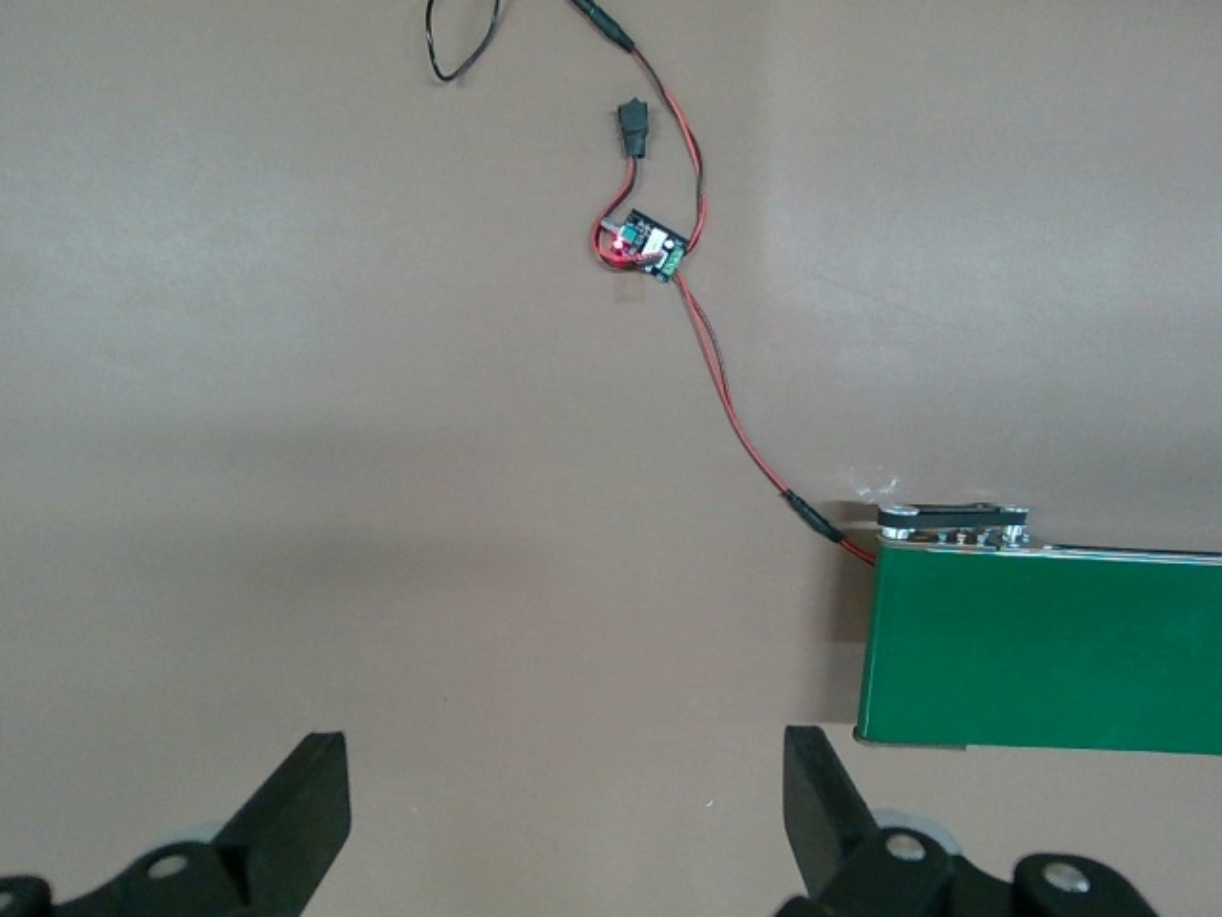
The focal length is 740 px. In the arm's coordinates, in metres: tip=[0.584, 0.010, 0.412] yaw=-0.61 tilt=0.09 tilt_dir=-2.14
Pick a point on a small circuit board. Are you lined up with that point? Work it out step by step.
Small circuit board: pixel (646, 239)
Where the gripper would land: (601, 451)
Gap right in the image ≈ 0.037 m
Gap up in the image ≈ 0.158 m
Image right, in the arm's axes = (cos(yaw), sin(yaw)) = (cos(-0.61), sin(-0.61)) = (0.820, -0.573)
Image up, in the arm's axes = (-sin(yaw), cos(yaw)) = (0.573, 0.820)
Move = gap right · image right + gap up · image up = 0.037 · (0.820, -0.573) + 0.158 · (0.573, 0.820) = (0.121, 0.108) m
Target = tip + move = (0.584, 0.010) + (0.121, 0.108) = (0.705, 0.118) m
Distance to move = √(0.121² + 0.108²) = 0.162 m
Lined up (within 0.02 m)? 0.162 ≥ 0.02, so no
